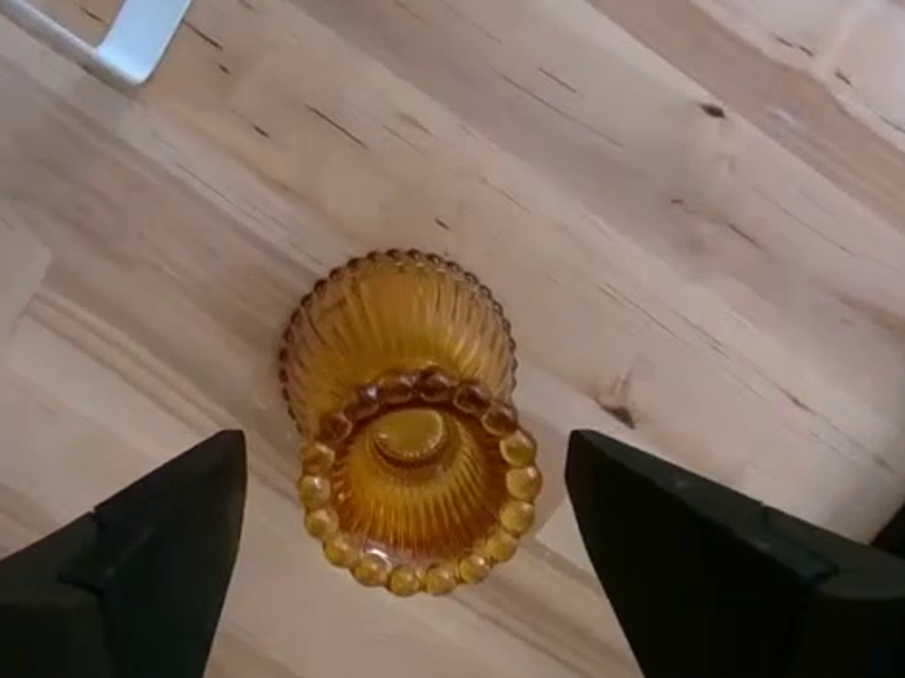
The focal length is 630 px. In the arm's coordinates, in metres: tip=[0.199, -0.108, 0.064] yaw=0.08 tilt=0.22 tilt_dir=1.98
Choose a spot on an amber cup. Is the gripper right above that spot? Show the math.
Amber cup: pixel (417, 483)
Spot straight below the gripper: (421, 438)
Error right in the image: about -0.001 m
Error up in the image: about -0.008 m
Image right, in the arm's axes = (cos(yaw), sin(yaw)) = (cos(0.08), sin(0.08)) = (0.997, 0.080)
Image up, in the arm's axes = (-sin(yaw), cos(yaw)) = (-0.080, 0.997)
Move = error right * image right + error up * image up = -0.001 * (0.997, 0.080) + (-0.008) * (-0.080, 0.997) = (0.000, -0.008) m
Goal = tip + move = (0.199, -0.108) + (0.000, -0.008) = (0.199, -0.116) m
Length of the move = sqrt(0.000^2 + (-0.008)^2) = 0.008 m
Lined up (within 0.02 m)? 0.008 < 0.02, so yes
